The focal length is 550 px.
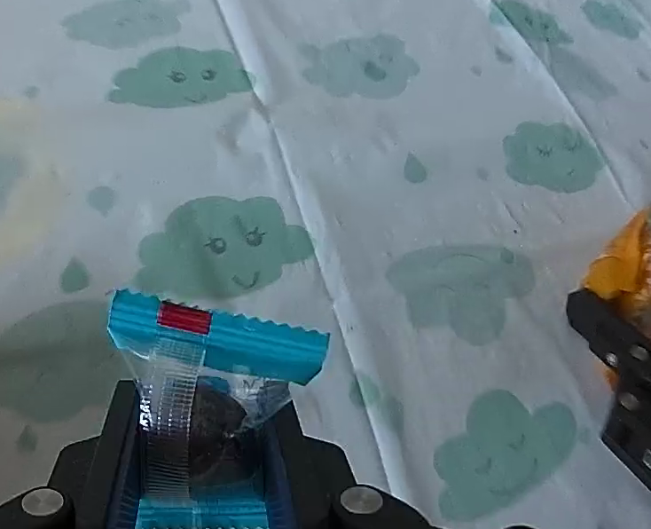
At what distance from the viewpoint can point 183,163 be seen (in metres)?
0.22

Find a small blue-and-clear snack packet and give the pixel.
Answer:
(207, 420)

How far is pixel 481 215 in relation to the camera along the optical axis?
236mm

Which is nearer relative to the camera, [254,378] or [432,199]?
[254,378]

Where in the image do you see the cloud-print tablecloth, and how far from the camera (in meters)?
(295,29), 0.268 meters

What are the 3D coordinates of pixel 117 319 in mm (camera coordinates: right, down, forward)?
(-39, 11, 98)

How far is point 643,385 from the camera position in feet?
0.55

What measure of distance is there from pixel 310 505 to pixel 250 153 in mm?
170

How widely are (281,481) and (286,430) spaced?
0.01 m

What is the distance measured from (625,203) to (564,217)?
51mm

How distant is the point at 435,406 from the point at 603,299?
86 millimetres

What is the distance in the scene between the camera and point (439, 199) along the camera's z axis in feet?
0.77

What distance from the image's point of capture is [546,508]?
0.18 meters

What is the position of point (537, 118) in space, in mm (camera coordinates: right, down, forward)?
(118, -77, 276)

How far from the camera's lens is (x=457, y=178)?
243 mm

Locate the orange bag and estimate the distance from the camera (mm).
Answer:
(623, 269), 208 mm

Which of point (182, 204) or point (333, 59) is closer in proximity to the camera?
point (182, 204)

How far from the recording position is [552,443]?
197 millimetres

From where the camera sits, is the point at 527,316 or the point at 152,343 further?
the point at 527,316

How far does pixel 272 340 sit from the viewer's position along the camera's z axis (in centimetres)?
10.3
